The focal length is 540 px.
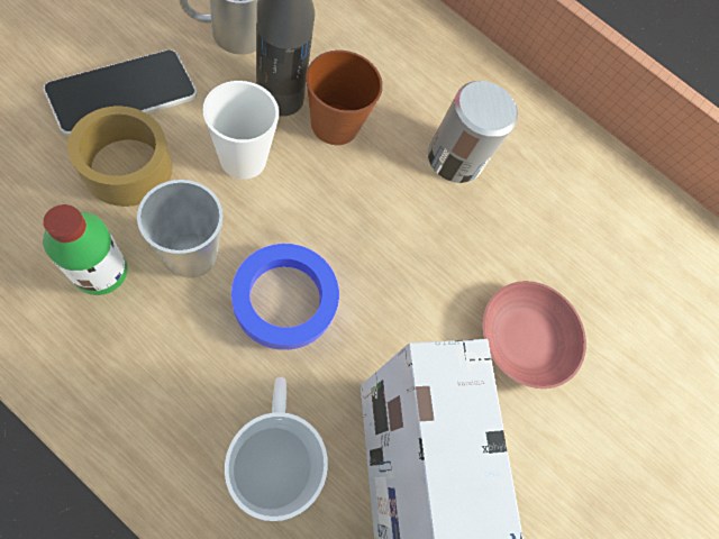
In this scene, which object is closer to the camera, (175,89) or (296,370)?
(296,370)

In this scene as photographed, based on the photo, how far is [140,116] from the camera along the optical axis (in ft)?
1.909

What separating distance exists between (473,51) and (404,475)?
60.4cm

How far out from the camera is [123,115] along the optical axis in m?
0.580

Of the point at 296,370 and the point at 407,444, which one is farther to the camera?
the point at 296,370

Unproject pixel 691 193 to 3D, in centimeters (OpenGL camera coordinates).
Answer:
(45.6, 10.4, -74.1)

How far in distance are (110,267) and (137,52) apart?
308mm

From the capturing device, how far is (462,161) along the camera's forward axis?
63.3 cm

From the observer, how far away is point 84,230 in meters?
0.465

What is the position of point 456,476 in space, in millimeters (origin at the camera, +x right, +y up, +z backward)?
(65, -139, -361)

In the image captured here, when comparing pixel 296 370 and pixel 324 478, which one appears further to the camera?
pixel 296 370

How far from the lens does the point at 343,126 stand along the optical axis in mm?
621

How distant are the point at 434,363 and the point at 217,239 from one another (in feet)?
0.820

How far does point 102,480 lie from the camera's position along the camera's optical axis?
495 mm

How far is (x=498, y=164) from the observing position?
0.704 meters

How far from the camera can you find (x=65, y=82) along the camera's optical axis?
0.625m

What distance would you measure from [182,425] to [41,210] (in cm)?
27.6
